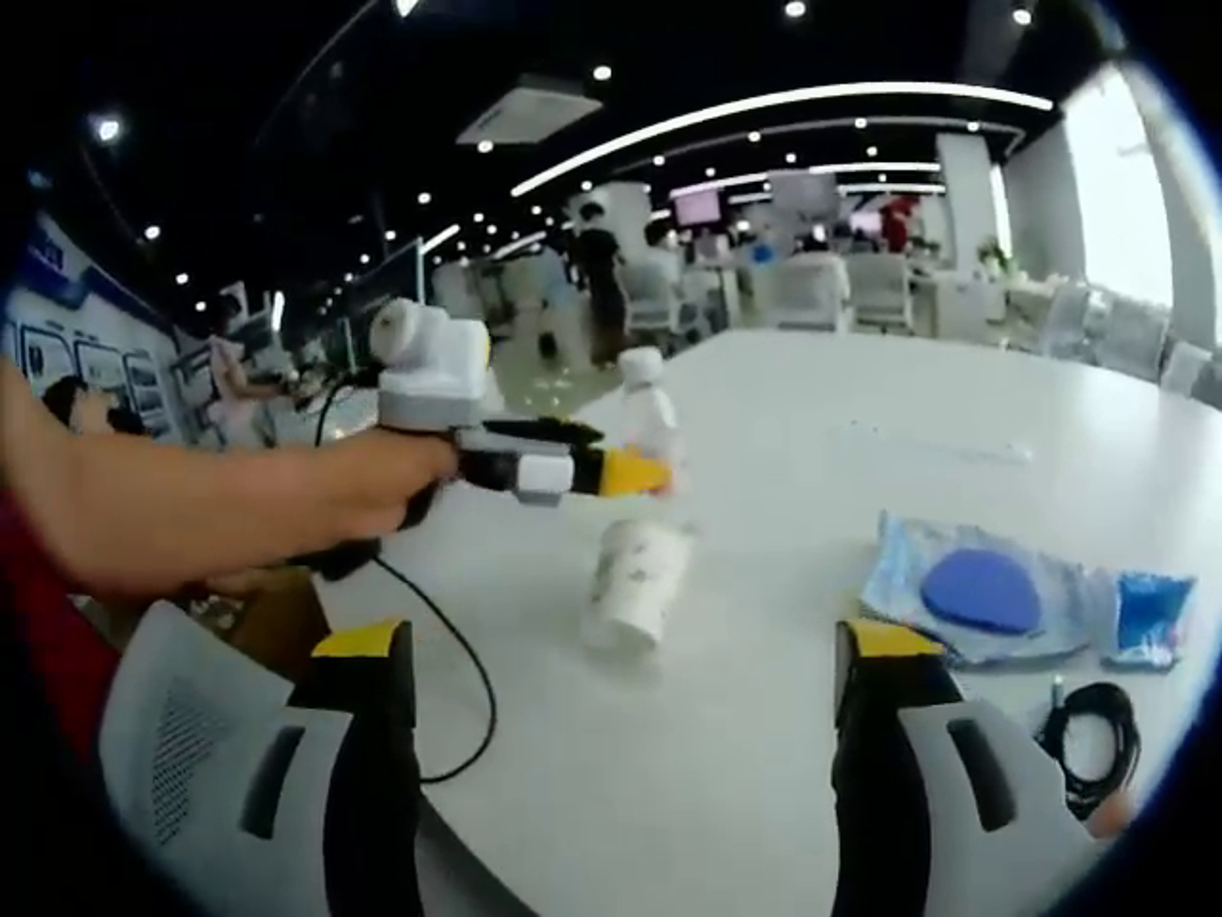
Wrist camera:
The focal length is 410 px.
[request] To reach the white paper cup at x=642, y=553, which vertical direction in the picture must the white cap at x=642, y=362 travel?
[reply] down
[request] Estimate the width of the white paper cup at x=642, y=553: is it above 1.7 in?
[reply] yes
